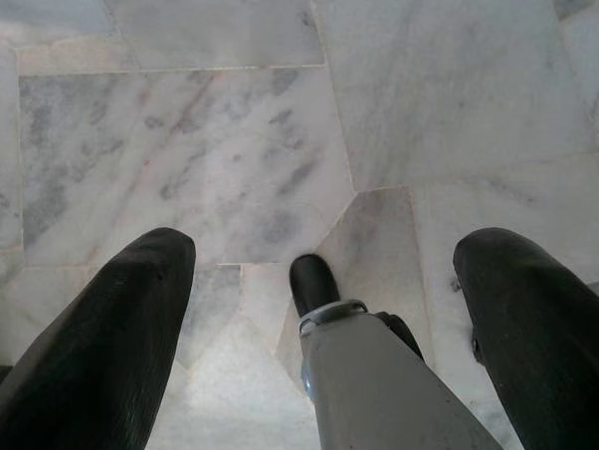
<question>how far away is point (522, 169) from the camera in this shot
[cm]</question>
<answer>About 64.2 centimetres.</answer>
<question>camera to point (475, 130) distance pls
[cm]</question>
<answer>About 64.3 centimetres.</answer>
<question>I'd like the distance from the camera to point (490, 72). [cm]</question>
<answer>About 64.5 centimetres.</answer>
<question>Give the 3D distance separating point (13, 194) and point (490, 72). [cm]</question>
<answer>About 79.1 centimetres.</answer>
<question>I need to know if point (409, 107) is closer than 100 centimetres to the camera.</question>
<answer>Yep.</answer>
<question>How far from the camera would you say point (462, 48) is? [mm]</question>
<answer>About 645 millimetres.</answer>
